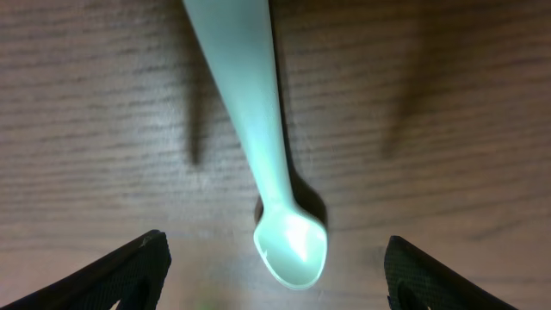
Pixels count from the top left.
In the approach direction, what's the distance between the fingertips and the spoon @ (259, 129), in centimeters? Use a full sentence.
The forward offset of the spoon @ (259, 129) from the gripper's fingertips along the gripper's pointing direction is 1.5 cm.
to point at the spoon @ (259, 129) how must the gripper move in left right and up down
Answer in centimeters. Use a full sentence.
Centering the claw on the spoon @ (259, 129) means moving it 0.4 cm left and 4.0 cm up.
